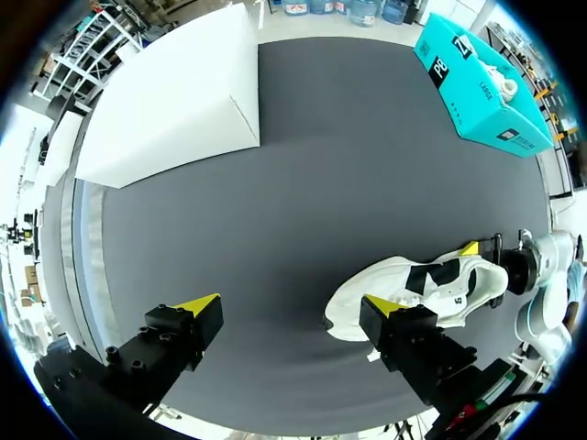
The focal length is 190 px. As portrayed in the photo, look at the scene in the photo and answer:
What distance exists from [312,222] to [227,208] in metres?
0.133

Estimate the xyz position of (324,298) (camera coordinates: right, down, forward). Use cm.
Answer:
(4.8, 11.0, 27.3)

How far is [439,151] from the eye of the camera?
261mm

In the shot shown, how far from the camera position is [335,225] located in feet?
0.907

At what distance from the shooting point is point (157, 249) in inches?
12.08

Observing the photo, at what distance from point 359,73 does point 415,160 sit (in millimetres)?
206

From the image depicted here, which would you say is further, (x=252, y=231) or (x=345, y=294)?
(x=252, y=231)

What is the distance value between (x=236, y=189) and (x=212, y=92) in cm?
16.2

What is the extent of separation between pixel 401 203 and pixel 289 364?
32.7 centimetres

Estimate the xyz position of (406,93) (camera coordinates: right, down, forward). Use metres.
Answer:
(0.229, -0.261, 0.270)

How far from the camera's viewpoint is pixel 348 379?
10.26 inches

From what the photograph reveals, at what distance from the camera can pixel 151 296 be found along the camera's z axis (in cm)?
30.6

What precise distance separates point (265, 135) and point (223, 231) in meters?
0.171

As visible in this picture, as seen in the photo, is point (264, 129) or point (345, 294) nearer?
point (345, 294)

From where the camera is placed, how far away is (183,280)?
298mm

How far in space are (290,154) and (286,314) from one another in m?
0.249

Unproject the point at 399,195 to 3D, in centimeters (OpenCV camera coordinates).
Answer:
(16.8, -4.5, 26.8)

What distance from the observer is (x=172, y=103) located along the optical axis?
161 mm

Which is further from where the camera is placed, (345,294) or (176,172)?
(176,172)

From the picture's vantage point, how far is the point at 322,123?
0.284 metres

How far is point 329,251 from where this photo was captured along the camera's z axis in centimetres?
27.6
